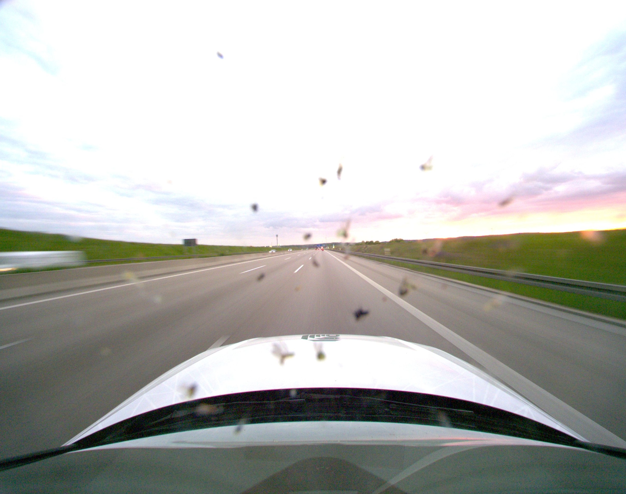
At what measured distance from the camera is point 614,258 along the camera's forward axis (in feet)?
23.3

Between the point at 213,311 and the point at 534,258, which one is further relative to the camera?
the point at 534,258

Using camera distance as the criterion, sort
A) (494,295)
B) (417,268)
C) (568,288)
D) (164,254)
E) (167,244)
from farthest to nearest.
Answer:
(167,244), (164,254), (417,268), (494,295), (568,288)

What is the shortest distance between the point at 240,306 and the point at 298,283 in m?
4.21

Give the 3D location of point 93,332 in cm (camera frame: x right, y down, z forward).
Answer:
(-430, 164, 449)

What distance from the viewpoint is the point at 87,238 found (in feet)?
124

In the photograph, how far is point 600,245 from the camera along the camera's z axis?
7719mm

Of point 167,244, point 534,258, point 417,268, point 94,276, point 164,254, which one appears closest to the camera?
point 534,258

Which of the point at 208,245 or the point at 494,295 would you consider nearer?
the point at 494,295

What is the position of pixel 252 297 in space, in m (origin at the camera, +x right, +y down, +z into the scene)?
(-2.06, 1.60, 7.37)

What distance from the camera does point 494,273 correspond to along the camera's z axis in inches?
300

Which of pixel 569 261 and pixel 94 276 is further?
pixel 94 276

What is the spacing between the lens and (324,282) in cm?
1016

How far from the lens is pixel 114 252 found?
125 feet

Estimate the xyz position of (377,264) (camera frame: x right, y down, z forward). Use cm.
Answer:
(526, 158, 2048)

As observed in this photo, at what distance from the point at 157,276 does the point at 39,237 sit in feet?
106

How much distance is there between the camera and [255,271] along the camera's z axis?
16378mm

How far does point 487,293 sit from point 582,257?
3.97 meters

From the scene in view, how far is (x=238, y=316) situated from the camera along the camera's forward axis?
528 centimetres

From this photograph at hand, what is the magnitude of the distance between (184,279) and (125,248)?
1581 inches

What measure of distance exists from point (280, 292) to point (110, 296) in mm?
5747

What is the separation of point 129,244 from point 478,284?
178 ft

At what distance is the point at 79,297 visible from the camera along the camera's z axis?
7.95 meters
